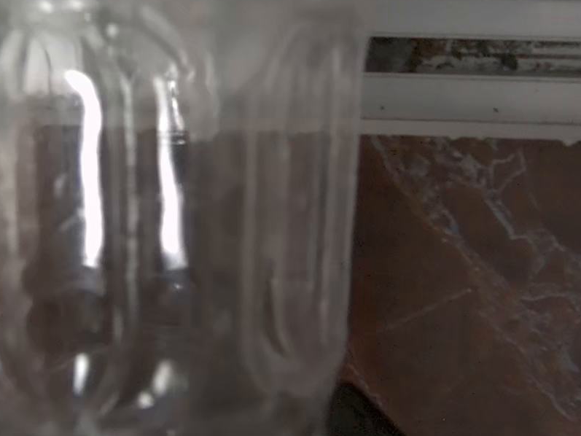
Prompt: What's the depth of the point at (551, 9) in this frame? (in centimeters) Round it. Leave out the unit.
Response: 14

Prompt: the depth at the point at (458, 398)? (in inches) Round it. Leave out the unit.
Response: 6

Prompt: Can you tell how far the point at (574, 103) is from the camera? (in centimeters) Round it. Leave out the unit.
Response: 15

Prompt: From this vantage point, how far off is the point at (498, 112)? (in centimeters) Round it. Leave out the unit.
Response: 14

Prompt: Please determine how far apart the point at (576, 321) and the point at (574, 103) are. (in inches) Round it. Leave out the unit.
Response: 2

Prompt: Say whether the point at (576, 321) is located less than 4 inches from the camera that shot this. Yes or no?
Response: No.

